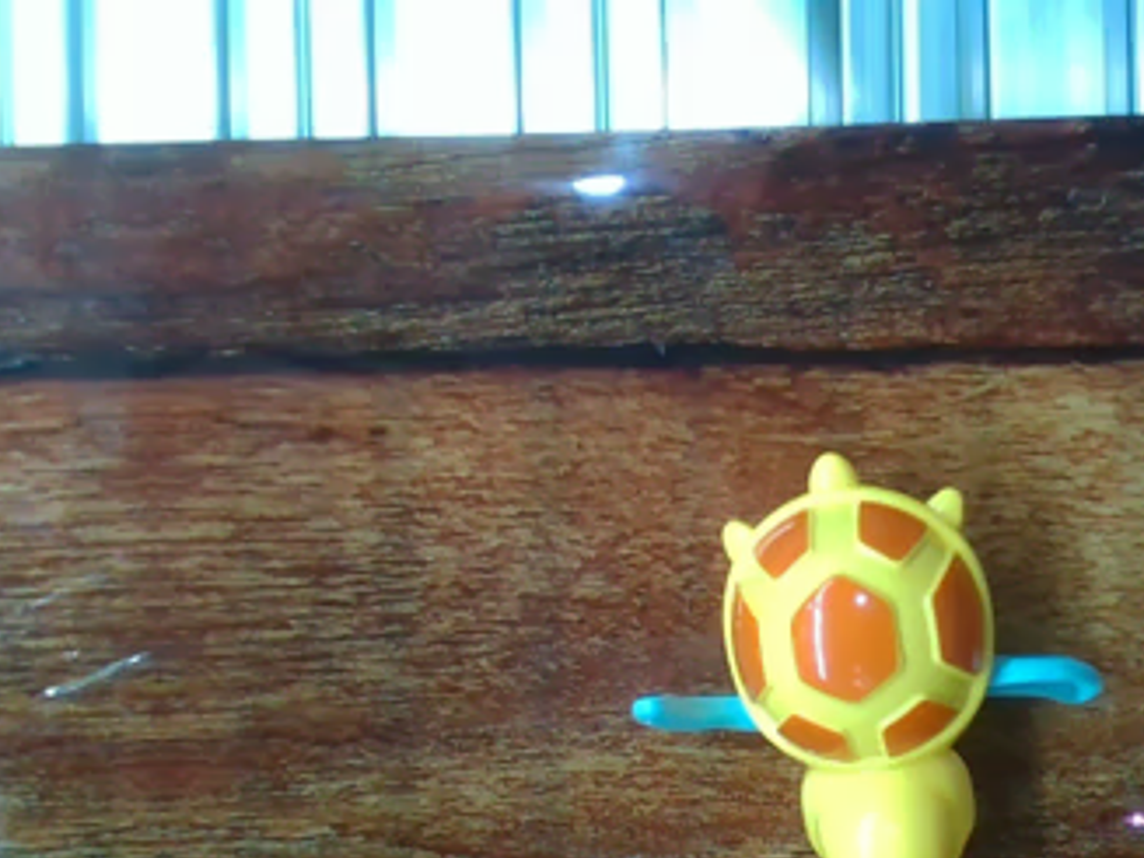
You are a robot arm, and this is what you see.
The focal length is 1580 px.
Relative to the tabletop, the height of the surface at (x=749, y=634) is 3.9 cm.
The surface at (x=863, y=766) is 3.7 cm above the tabletop.
